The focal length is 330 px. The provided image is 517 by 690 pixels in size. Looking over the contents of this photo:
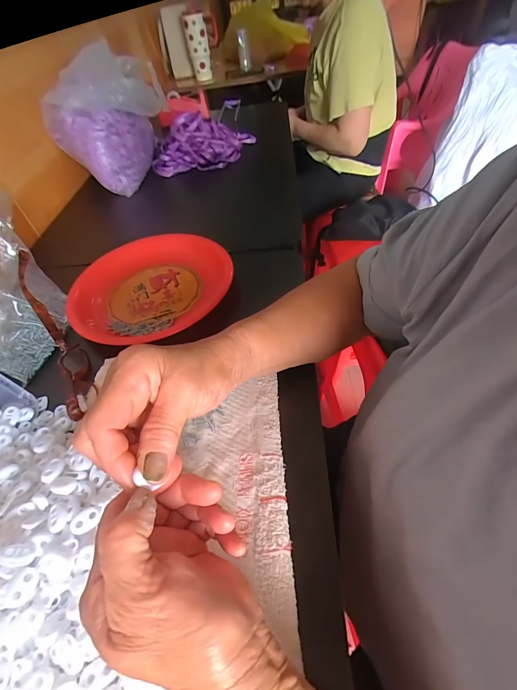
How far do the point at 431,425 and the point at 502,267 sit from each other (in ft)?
0.365

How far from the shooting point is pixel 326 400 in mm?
1111

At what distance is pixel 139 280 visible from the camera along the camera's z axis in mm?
502

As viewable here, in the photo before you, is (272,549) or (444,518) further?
(272,549)

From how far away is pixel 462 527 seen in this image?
0.626 feet

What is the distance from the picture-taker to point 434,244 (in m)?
0.250

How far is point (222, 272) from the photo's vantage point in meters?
0.468

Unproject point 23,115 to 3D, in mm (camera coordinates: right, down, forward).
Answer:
(-423, -413, 592)

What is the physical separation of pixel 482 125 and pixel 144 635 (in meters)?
1.632

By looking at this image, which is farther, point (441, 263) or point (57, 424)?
point (57, 424)

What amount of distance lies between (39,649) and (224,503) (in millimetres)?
143

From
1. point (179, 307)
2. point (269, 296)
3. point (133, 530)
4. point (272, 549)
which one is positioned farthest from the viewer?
point (269, 296)

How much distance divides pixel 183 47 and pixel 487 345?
152.4 cm

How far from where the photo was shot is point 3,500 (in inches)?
11.21

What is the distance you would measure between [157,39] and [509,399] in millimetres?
1612

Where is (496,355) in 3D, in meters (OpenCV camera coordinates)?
(0.143, 0.006, 0.198)

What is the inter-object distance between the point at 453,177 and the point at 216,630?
157.4 centimetres

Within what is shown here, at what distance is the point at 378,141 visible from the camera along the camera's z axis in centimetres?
105.1

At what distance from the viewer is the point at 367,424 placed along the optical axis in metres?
0.309

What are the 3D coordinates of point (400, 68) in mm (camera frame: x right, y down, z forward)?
(765, -1483, 1769)

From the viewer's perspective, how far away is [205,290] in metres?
0.464

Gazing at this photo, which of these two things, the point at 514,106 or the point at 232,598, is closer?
the point at 232,598

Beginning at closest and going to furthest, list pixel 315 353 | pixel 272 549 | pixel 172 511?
pixel 172 511
pixel 272 549
pixel 315 353
